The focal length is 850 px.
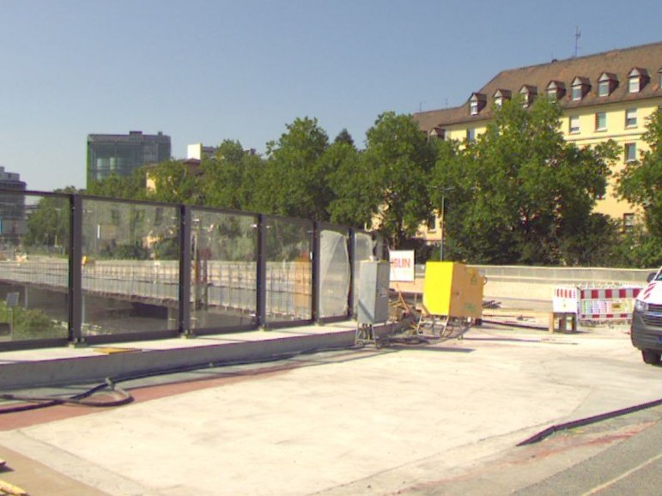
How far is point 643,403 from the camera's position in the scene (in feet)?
33.1

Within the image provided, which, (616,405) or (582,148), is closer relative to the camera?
(616,405)

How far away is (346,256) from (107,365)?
793 cm

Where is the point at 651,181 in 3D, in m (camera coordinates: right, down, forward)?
(23.31, -4.68, 65.18)

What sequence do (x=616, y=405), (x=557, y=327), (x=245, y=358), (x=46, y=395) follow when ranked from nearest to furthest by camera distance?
(x=46, y=395), (x=616, y=405), (x=245, y=358), (x=557, y=327)

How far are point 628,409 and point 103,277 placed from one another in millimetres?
58938

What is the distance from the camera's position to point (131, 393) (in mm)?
8758

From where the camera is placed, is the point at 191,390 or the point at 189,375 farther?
the point at 189,375

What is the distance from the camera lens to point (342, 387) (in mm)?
9871

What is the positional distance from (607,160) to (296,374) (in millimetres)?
72206

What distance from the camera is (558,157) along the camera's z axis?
82364 millimetres

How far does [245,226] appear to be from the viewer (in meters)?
71.2

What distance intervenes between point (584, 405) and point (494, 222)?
66604 mm

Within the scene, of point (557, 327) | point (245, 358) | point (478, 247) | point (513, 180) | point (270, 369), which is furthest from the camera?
point (478, 247)

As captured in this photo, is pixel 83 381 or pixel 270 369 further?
pixel 270 369

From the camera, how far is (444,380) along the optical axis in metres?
10.9

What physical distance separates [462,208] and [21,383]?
71.2m

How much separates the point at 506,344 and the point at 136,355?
816cm

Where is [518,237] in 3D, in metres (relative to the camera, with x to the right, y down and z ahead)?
(15.82, -0.86, 74.95)

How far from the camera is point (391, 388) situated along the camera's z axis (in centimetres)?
998

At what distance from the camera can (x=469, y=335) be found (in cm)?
1818

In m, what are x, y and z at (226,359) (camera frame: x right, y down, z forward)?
(-1.43, 1.46, 11.44)

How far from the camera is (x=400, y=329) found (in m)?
17.9
